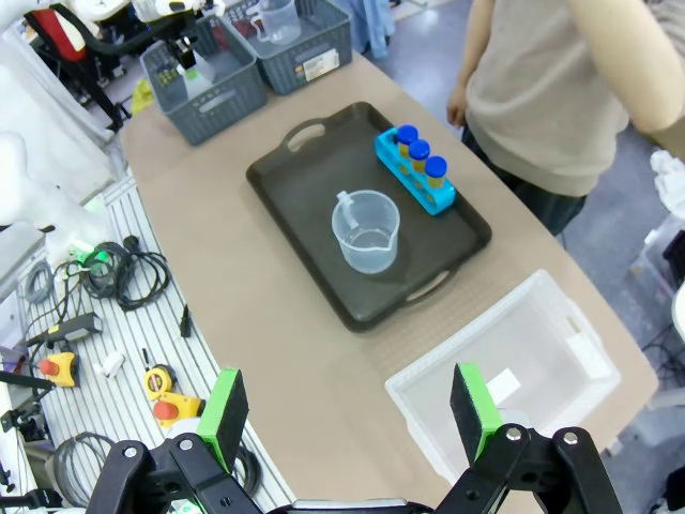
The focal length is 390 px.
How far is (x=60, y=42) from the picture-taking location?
1.271 meters

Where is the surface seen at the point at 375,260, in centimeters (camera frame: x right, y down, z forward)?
(4.6, -0.5, 55.7)

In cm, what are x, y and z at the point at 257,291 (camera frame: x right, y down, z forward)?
(-14.7, 4.7, 65.2)

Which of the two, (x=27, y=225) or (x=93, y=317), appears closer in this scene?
(x=93, y=317)

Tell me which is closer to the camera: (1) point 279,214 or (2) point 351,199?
(2) point 351,199

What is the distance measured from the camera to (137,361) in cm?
77.7

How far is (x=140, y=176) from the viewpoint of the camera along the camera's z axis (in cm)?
79.4

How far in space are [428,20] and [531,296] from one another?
2.331 m

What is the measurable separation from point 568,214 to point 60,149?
216.0 cm

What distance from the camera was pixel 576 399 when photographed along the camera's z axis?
1.667 ft

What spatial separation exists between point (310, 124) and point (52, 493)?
1067 millimetres

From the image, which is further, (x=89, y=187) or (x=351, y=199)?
(x=89, y=187)

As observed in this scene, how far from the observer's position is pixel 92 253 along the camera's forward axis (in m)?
0.844

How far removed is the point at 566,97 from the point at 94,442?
1.186 metres

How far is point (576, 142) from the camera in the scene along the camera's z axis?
586mm

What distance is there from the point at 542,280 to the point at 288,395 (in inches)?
16.73

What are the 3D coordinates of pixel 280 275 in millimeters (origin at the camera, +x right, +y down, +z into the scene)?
(-106, 19, 657)

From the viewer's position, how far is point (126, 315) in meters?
0.821

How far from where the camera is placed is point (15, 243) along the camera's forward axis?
172.9 centimetres

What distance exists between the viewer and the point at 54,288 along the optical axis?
2.891 ft

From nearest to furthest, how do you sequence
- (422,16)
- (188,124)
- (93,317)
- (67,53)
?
(188,124) → (93,317) → (67,53) → (422,16)

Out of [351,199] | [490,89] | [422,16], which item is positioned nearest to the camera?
[351,199]

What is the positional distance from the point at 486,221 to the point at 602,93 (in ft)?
0.996
